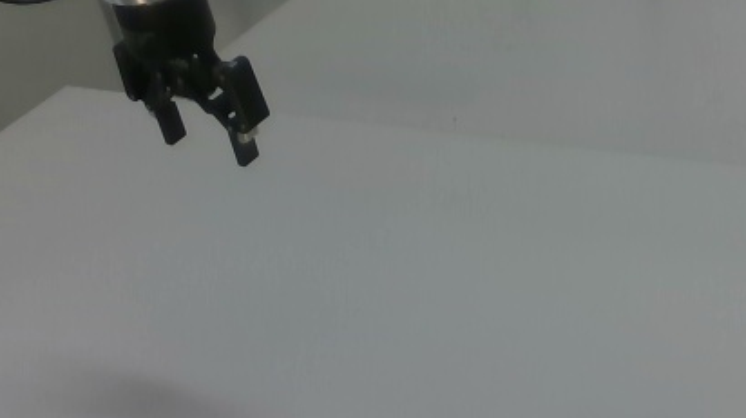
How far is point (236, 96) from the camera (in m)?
0.910
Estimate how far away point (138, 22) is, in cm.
88.3
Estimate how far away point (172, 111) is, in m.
1.010
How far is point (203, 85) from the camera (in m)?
0.930
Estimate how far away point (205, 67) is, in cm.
91.7
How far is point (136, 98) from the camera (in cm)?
99.8
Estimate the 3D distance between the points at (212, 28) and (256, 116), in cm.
8.2
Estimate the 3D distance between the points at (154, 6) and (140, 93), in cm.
12.6
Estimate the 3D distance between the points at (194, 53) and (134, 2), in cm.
6.7
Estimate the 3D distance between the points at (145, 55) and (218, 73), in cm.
6.1
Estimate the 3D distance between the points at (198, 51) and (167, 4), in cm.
4.7
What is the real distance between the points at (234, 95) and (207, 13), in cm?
7.2
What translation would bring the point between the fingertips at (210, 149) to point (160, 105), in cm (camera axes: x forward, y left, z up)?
-0.3, 4.6, 3.9
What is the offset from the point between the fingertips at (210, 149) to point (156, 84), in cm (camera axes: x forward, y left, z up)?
-4.4, 3.9, 5.5
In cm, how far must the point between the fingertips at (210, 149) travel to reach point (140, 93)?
8.1
